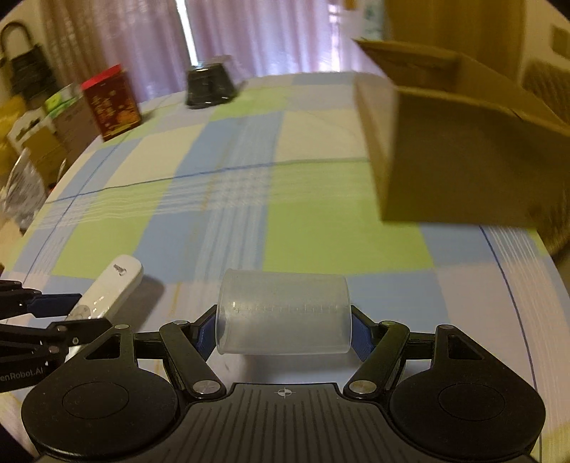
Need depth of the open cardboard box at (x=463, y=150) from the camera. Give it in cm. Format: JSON {"estimate_cm": 16.4}
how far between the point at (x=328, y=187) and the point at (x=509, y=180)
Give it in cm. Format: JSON {"estimate_cm": 19.1}
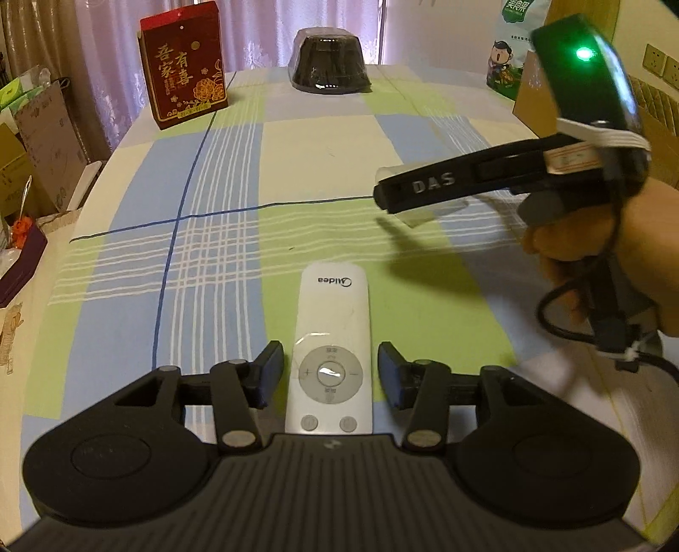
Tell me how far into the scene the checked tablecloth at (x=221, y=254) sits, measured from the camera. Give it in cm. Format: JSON {"estimate_cm": 22.0}
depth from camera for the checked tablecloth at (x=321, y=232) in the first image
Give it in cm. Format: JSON {"estimate_cm": 24.2}
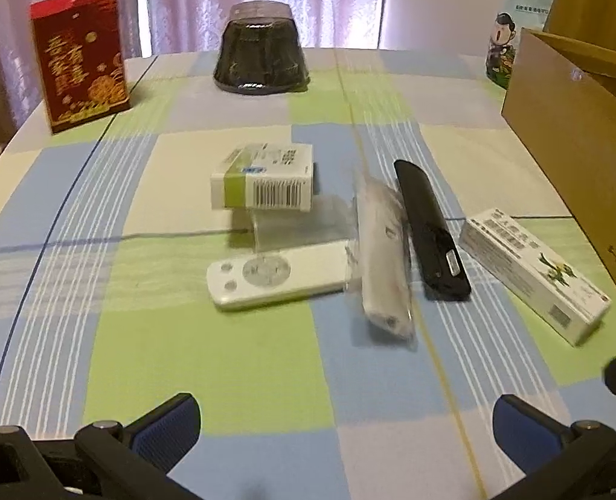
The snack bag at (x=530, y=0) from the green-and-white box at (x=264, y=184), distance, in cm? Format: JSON {"estimate_cm": 50.0}
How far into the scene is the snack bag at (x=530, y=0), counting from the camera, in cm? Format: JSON {"estimate_cm": 50.6}
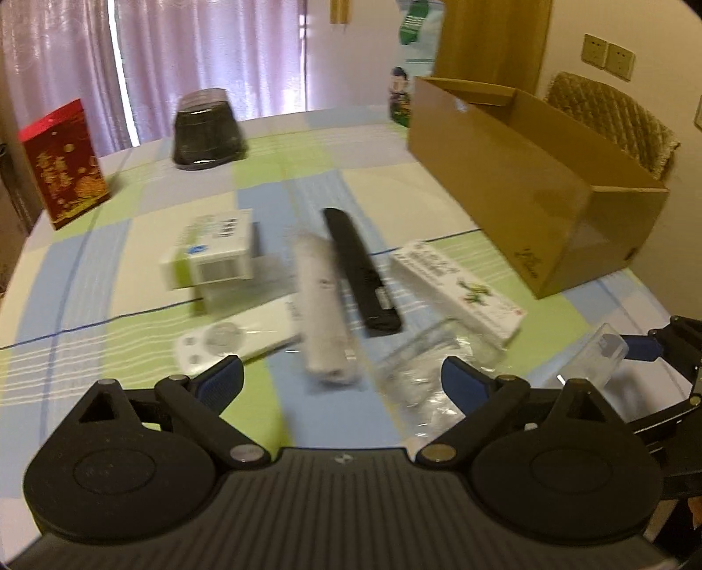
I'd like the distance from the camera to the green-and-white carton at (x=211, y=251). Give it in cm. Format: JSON {"estimate_cm": 23.1}
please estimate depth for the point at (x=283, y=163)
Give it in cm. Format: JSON {"estimate_cm": 45.1}
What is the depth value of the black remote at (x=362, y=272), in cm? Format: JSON {"estimate_cm": 27.6}
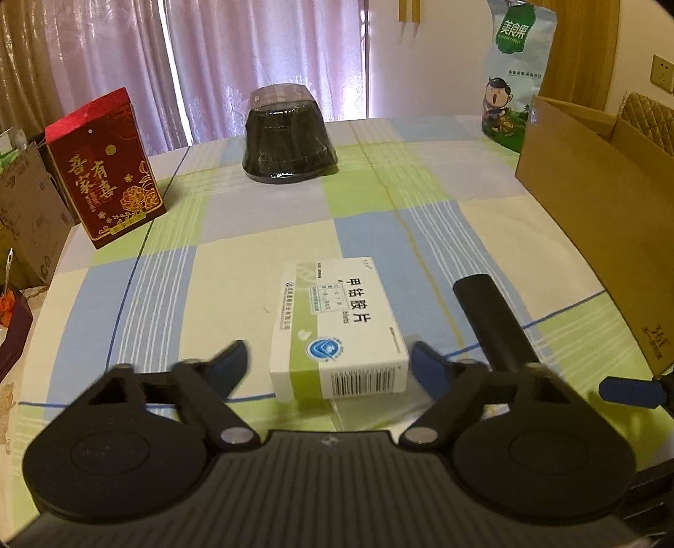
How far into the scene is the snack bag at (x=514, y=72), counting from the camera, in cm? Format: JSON {"estimate_cm": 35.9}
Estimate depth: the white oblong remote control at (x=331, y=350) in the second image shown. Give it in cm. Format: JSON {"estimate_cm": 15.3}
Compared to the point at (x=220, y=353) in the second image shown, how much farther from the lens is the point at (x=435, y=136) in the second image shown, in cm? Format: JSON {"estimate_cm": 17.9}
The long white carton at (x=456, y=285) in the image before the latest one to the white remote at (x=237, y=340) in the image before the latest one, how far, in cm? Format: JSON {"estimate_cm": 17.8}
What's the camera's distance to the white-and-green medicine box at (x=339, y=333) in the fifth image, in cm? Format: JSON {"estimate_cm": 16.9}
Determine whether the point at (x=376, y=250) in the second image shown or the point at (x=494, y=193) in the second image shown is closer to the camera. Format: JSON {"estimate": "point at (x=376, y=250) in the second image shown"}
